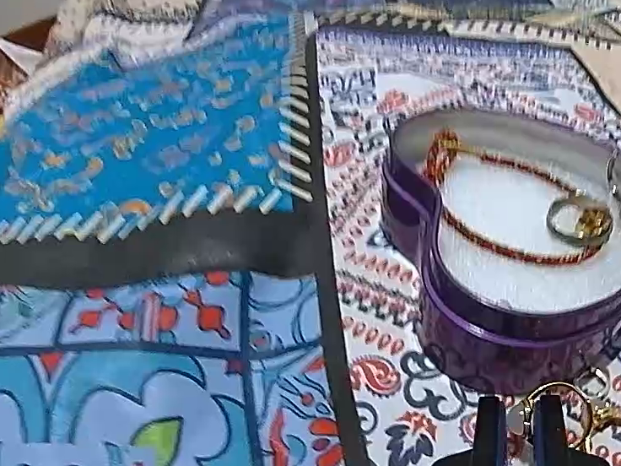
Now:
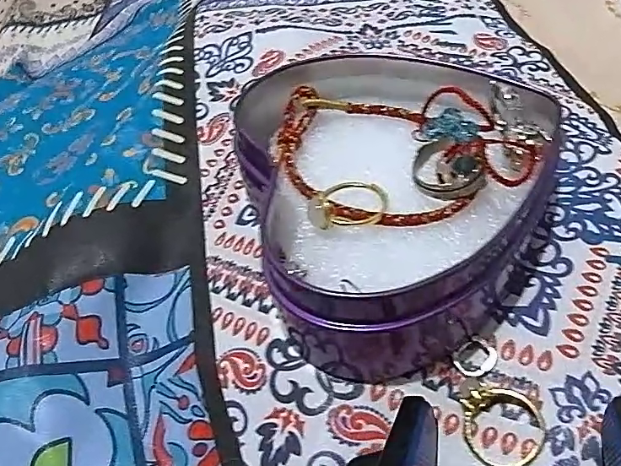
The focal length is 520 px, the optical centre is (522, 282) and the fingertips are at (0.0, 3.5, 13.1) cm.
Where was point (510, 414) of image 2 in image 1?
[619, 436]
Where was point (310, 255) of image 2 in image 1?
[466, 276]
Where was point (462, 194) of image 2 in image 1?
[591, 245]
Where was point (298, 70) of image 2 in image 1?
[430, 115]
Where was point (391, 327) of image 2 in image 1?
[539, 346]
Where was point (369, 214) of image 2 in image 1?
[513, 251]
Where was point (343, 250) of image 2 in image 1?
[493, 277]
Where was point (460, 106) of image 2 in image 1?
[581, 171]
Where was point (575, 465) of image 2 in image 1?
out of view
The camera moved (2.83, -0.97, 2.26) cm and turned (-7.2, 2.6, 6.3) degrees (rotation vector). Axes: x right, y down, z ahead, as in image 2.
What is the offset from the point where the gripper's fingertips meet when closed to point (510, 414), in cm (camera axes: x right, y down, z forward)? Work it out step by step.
In image 1: (619, 436)
Lens distortion: small
Corrected for the turn = (619, 436) rotated by (7.2, -2.6, -6.3) degrees = (605, 357)
Parallax in x = 605 - 510 = 95 px
Pixels from centre = 605 - 522 = 83 px
Depth = (focal length × move right - pixels from centre × move ahead) / parallax = (520 × 2.83 - 83 × 2.26) / 95 = (1471.6 - 187.58) / 95 = 1284.02 / 95 = 13.5 cm
Right of the camera = (x - centre x) × depth / focal length = (510 - 522) × 13.5 / 520 = -0.3 cm
Down from the camera = (y - centre y) × depth / focal length = (414 - 282) × 13.5 / 520 = 3.4 cm
From the fingertips = (right, down, depth) - fingertips = (-0.3, 3.4, 13.5) - (0.0, 3.5, 13.1) = (-0.3, -0.1, 0.4) cm
If I closed now, would that point be between the fingertips? yes
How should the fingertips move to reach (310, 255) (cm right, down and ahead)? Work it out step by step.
In image 1: (466, 276)
Lens distortion: too large to triangulate
Estimated depth ≈ 11.5 cm
Right of the camera ≈ -5.0 cm
Down from the camera ≈ -0.6 cm
From the fingertips = (right, down, depth) - fingertips = (-5.0, -0.6, 11.5) - (0.0, 3.5, 13.1) = (-5.0, -4.1, -1.6) cm
If I closed now, would that point be between the fingertips? no
